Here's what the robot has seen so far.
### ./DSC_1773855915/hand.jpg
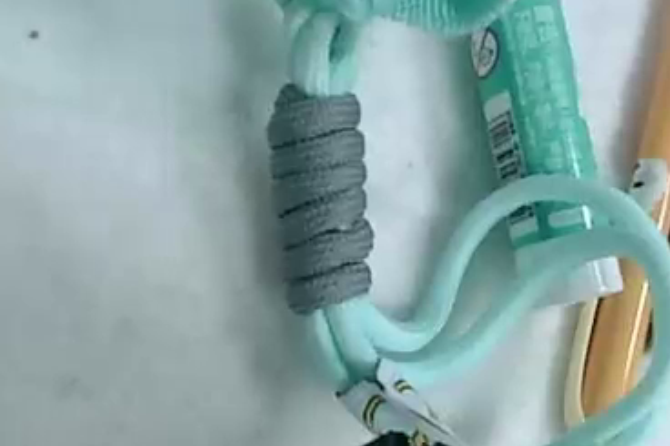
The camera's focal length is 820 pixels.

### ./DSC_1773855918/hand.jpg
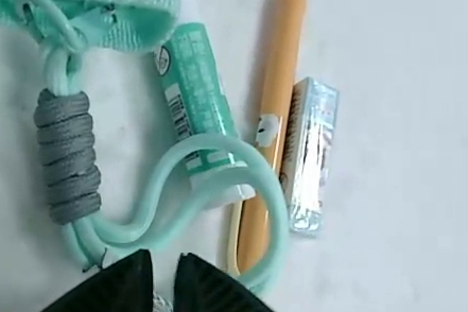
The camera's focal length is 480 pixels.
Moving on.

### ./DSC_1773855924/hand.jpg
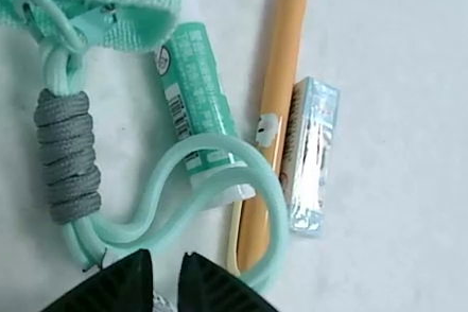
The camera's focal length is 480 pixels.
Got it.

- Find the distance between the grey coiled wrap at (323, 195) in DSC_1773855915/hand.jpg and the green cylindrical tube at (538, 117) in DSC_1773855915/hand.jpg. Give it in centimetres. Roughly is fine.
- 5 cm
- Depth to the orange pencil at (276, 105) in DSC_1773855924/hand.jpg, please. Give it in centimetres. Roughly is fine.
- 18 cm
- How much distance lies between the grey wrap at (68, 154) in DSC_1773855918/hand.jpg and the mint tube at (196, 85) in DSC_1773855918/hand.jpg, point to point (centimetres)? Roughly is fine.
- 5 cm
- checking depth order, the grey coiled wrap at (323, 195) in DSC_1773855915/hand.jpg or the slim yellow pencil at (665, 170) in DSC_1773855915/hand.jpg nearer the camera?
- the grey coiled wrap
